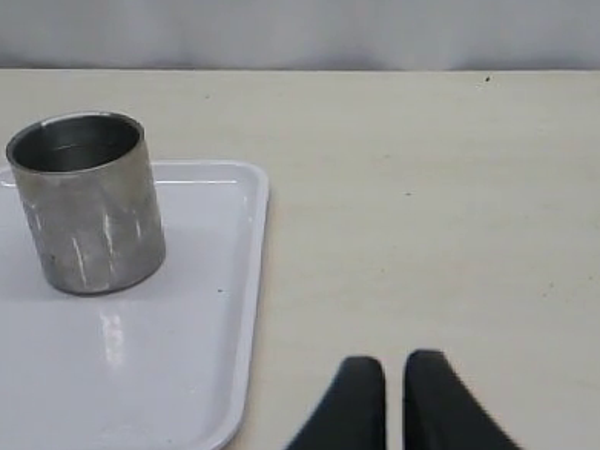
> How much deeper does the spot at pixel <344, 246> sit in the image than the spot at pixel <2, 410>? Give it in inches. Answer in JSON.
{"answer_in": 4.0}
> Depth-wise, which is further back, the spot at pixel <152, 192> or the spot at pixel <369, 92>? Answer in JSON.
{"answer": "spot at pixel <369, 92>"}
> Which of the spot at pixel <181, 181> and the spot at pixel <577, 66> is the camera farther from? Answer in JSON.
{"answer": "spot at pixel <577, 66>"}
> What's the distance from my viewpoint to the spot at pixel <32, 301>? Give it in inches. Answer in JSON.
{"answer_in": 17.6}
